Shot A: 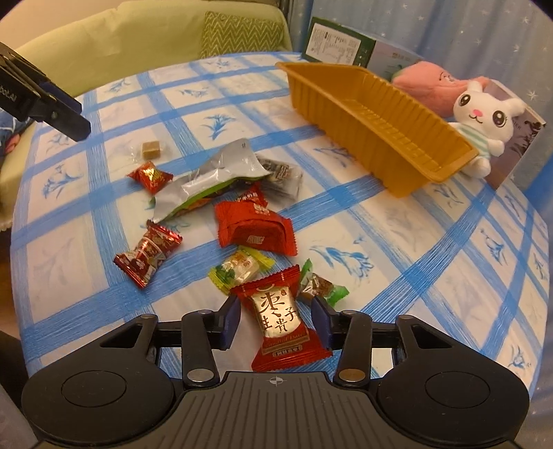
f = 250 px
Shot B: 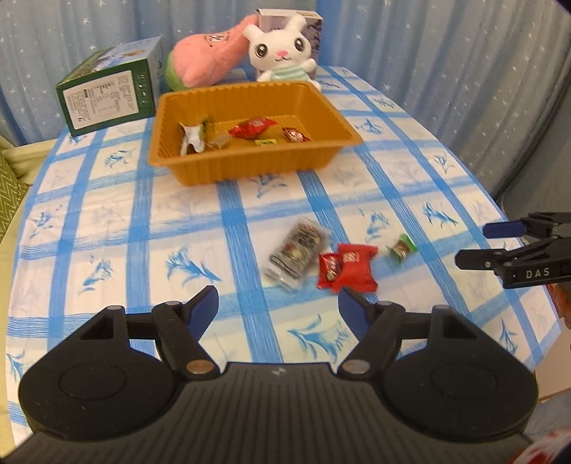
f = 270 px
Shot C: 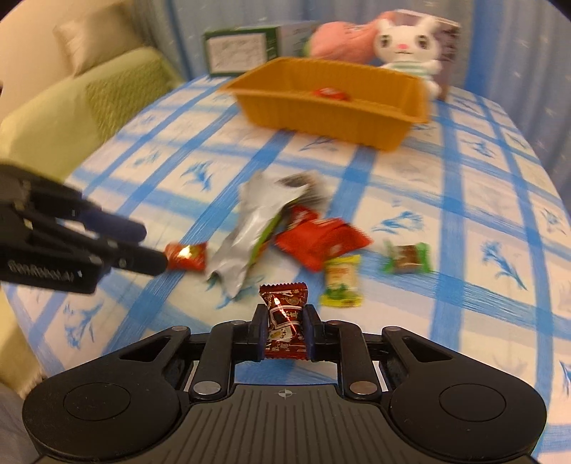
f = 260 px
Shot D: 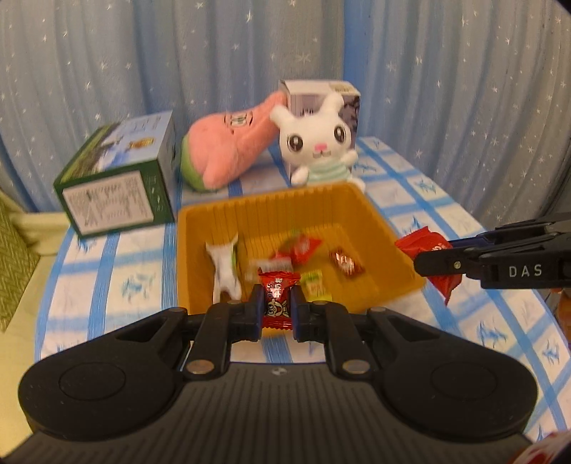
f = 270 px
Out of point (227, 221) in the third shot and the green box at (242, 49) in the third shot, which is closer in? Point (227, 221) in the third shot
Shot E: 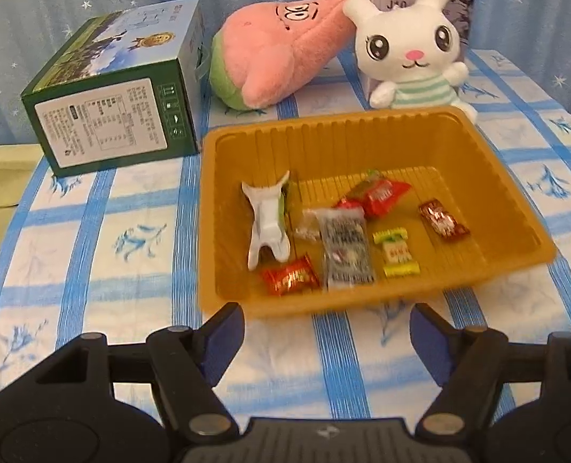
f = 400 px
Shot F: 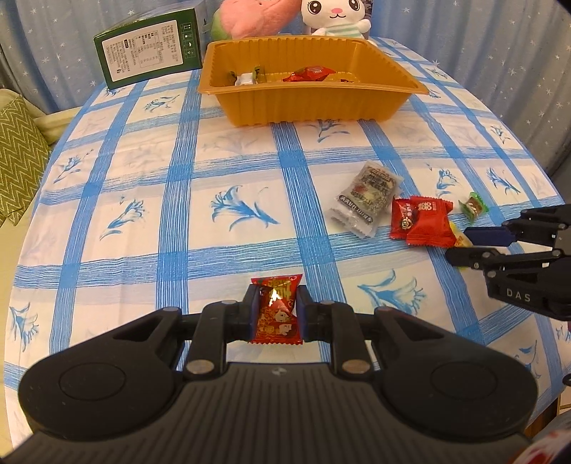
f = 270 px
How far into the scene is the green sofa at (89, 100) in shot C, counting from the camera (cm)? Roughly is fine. 85 cm
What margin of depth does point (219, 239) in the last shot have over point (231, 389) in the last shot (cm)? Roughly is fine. 17 cm
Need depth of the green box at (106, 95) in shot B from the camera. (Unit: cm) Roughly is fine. 38 cm
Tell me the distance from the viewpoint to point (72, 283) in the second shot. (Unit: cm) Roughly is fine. 24 cm
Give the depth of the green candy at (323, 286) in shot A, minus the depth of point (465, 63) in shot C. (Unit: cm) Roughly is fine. -28 cm
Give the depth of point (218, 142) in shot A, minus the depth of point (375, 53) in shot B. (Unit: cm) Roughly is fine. -38 cm
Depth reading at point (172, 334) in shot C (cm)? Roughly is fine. 8 cm
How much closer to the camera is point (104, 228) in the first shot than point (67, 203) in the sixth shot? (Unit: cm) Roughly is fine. 5 cm
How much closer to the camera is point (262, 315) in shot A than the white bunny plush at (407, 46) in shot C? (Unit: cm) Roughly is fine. 18 cm
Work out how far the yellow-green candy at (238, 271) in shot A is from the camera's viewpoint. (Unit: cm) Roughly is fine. 19 cm
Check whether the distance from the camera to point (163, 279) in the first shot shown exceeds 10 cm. Yes
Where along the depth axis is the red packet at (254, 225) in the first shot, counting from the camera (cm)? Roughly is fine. 19 cm
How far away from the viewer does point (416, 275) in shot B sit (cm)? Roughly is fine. 29 cm
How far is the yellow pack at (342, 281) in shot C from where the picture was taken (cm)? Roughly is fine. 19 cm
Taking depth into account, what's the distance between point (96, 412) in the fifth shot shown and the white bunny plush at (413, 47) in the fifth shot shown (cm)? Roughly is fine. 43 cm
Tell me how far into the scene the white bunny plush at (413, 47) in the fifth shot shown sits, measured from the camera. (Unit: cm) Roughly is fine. 38 cm
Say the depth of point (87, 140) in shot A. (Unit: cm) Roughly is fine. 26 cm
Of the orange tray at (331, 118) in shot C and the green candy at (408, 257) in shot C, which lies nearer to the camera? The green candy
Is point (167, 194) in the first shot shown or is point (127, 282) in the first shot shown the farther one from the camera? Point (167, 194) in the first shot shown
